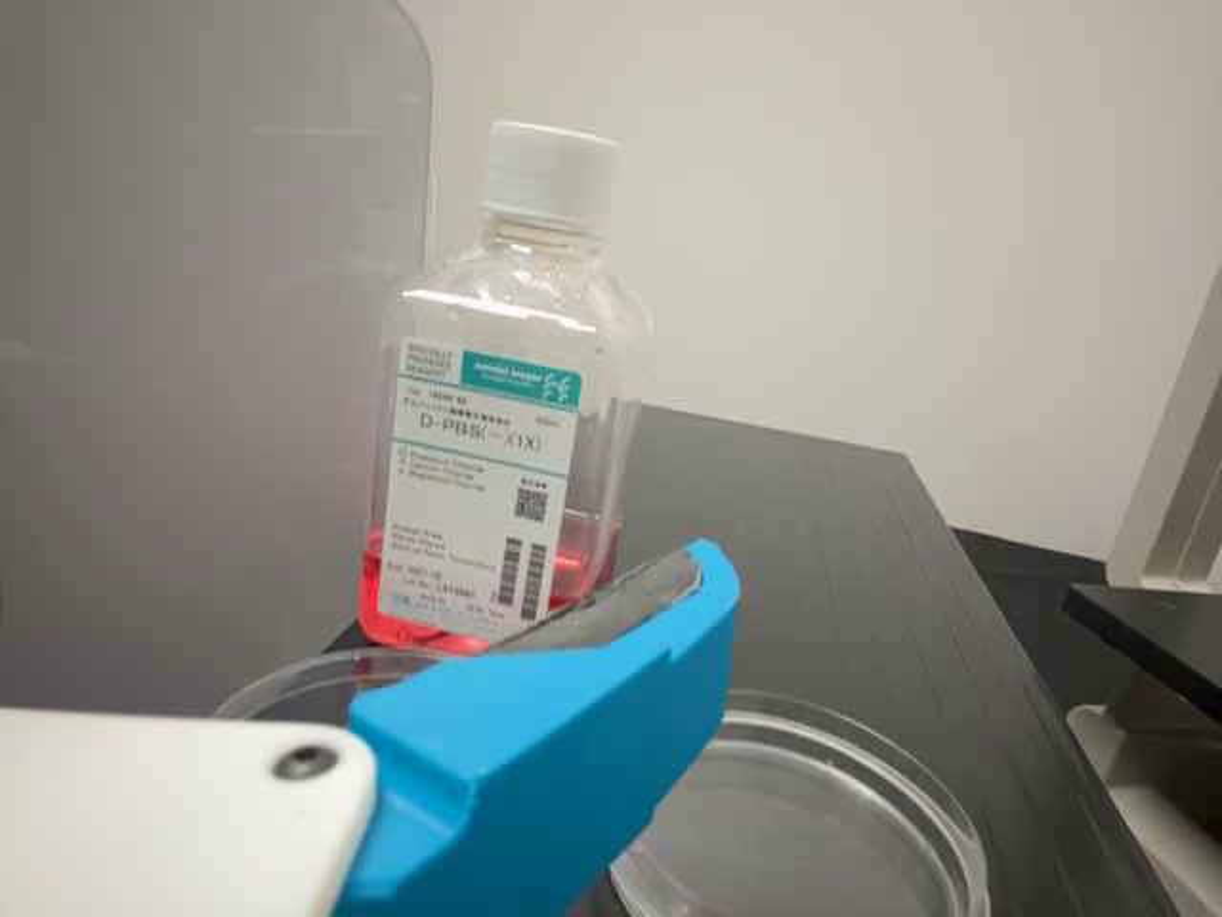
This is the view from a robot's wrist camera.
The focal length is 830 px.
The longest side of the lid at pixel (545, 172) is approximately 0.04 meters.
